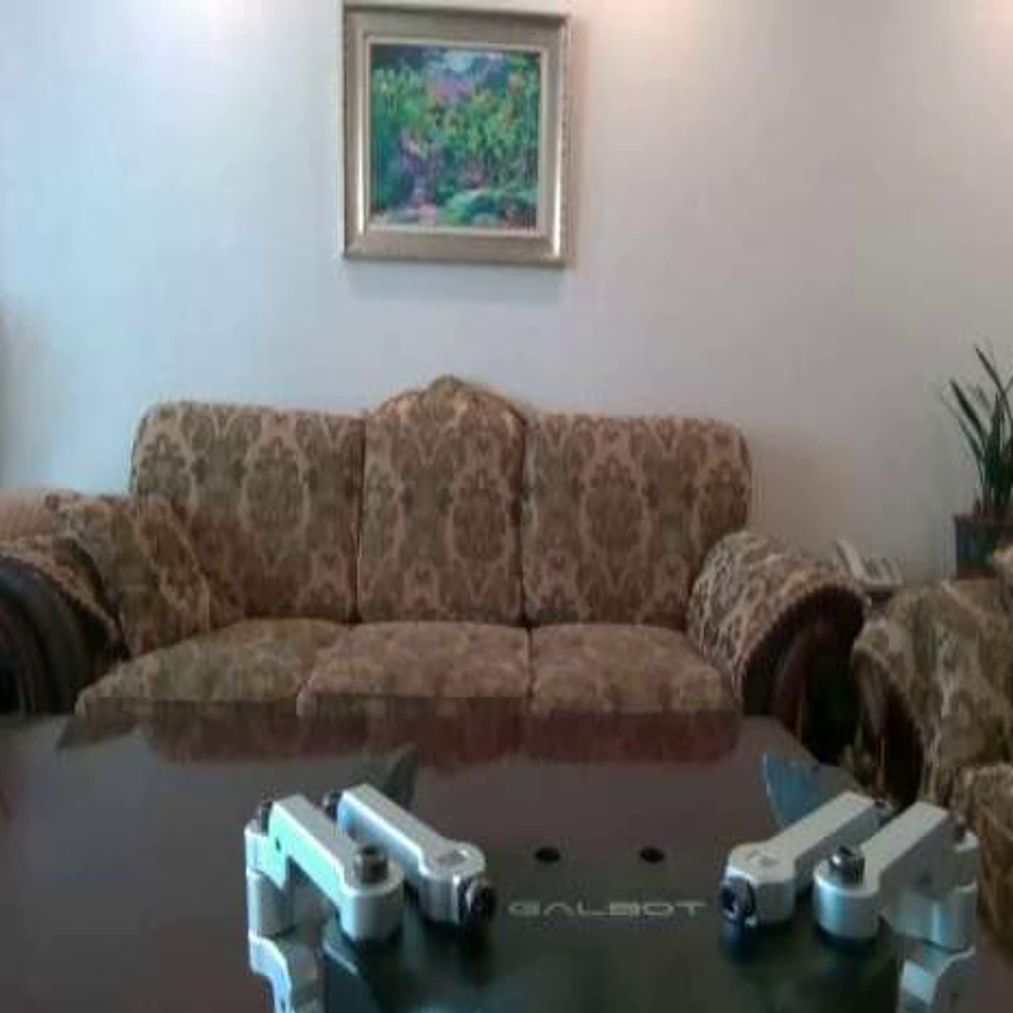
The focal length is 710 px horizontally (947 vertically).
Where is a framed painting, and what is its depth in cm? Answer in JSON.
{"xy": [456, 136], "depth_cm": 256.8}
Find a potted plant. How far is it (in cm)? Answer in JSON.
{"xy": [1009, 447], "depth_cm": 248.1}
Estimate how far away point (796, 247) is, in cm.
264.8
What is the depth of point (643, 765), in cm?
120.4
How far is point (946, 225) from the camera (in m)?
2.659
